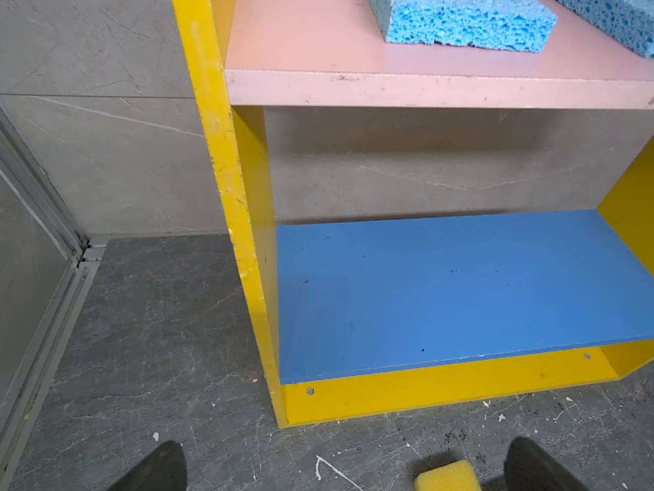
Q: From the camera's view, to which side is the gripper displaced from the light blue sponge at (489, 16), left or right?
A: Left.
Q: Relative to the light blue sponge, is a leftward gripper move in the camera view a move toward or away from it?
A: Away from.
